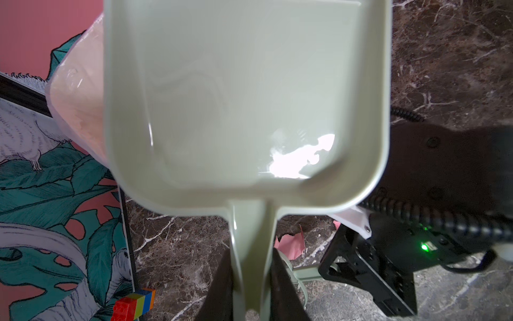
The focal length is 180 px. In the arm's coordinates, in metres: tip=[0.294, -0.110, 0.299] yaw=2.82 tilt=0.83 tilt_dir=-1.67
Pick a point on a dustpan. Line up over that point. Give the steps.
Dustpan: pixel (248, 89)
Where the gripper would land: (249, 259)
Error right in the picture ≈ 0.010 m
Error up in the picture ≈ 0.067 m
Picture right, in the arm's axes = (cos(yaw), sin(yaw)) = (cos(2.82), sin(2.82)) = (-0.949, 0.316)
Picture up, in the arm's axes = (-sin(yaw), cos(yaw)) = (-0.316, -0.949)
Move = error right * picture right + error up * picture up = 0.010 * (-0.949, 0.316) + 0.067 * (-0.316, -0.949) = (-0.031, -0.060) m
New position = tip + move = (0.294, -0.110) + (-0.031, -0.060) = (0.263, -0.170) m
Length of the move = sqrt((-0.031)^2 + (-0.060)^2) = 0.068 m
Lined up before moving (within 0.02 m)? 0.068 >= 0.02, so no
